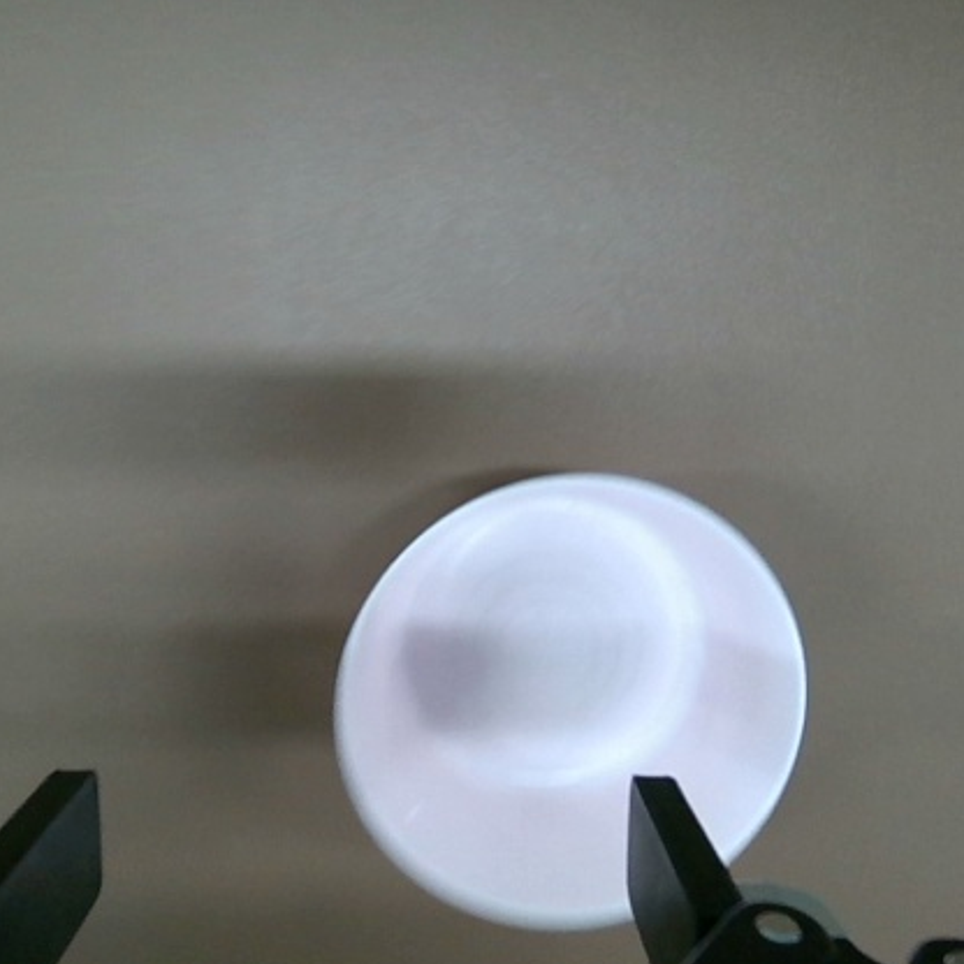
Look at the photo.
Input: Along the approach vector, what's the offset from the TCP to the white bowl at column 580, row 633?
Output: ~10.8 centimetres
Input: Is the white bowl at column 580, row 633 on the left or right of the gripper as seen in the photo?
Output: Right
